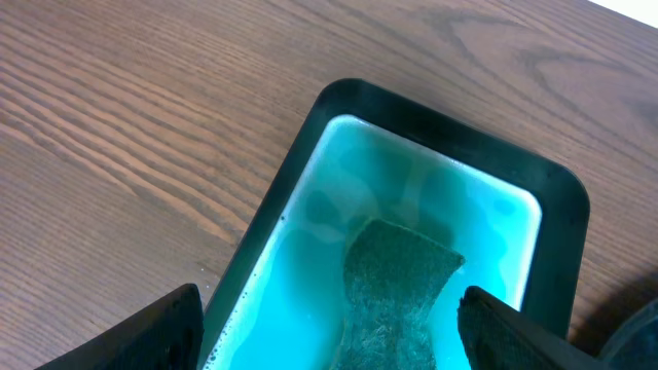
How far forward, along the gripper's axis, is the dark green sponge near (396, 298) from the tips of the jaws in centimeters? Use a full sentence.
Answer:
Only counting the approach direction, the dark green sponge near (396, 298) is forward of the fingertip plane by 7.2 centimeters.
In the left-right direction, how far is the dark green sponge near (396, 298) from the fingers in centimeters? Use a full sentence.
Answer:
Lining my fingers up with the dark green sponge near (396, 298) takes a sideways move of 3.7 centimeters to the right.
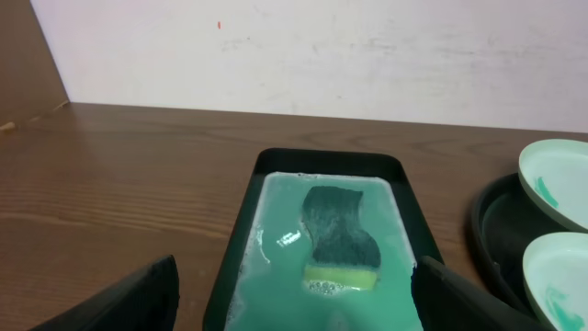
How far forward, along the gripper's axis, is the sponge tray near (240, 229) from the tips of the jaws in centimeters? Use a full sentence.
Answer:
Only counting the approach direction, the sponge tray near (240, 229) is forward of the fingertip plane by 18.4 centimeters.
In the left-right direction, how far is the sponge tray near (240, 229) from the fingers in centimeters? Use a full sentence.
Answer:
Lining my fingers up with the sponge tray near (240, 229) takes a sideways move of 5.9 centimeters to the left.
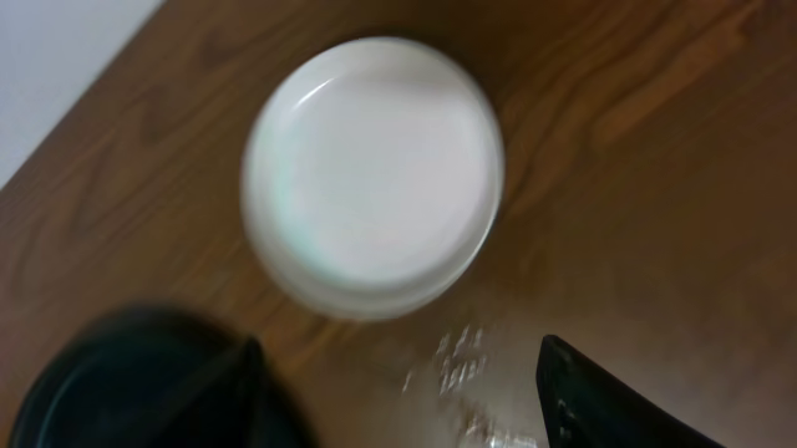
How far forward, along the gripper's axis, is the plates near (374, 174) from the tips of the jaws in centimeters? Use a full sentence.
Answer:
Only counting the approach direction, the plates are forward of the fingertip plane by 21.0 centimeters.
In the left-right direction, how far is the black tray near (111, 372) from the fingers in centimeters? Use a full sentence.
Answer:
Lining my fingers up with the black tray takes a sideways move of 26.4 centimeters to the left.
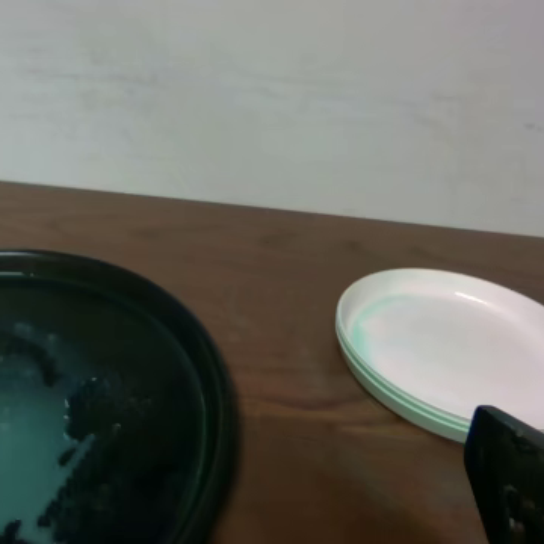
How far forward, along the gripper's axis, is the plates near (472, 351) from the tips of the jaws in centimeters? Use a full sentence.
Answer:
Only counting the approach direction, the plates are forward of the fingertip plane by 25.1 centimeters.
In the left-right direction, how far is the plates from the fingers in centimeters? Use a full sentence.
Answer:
Lining my fingers up with the plates takes a sideways move of 19.9 centimeters to the right.
